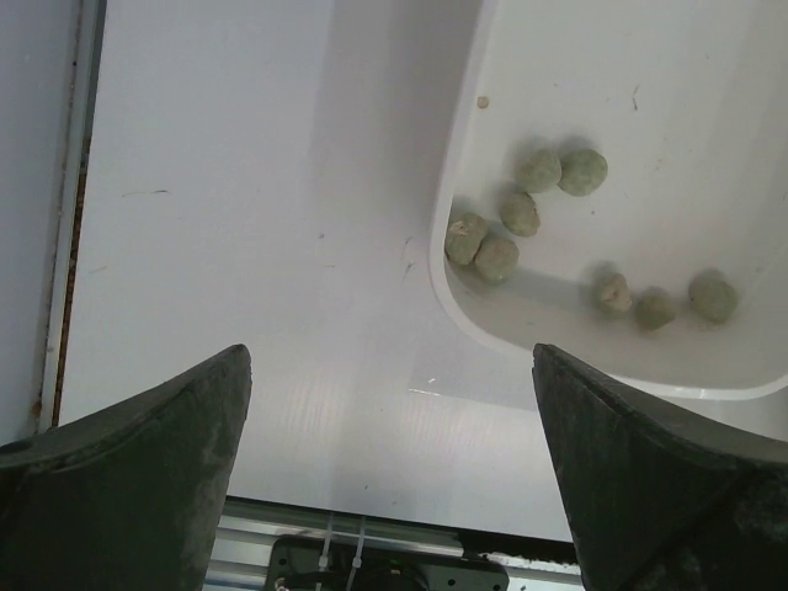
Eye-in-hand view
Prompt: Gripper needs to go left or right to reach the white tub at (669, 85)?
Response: Right

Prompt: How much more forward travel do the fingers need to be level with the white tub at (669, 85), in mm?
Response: 250 mm

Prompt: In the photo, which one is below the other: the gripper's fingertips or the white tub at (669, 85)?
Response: The gripper's fingertips

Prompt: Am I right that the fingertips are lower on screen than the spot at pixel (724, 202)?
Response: Yes

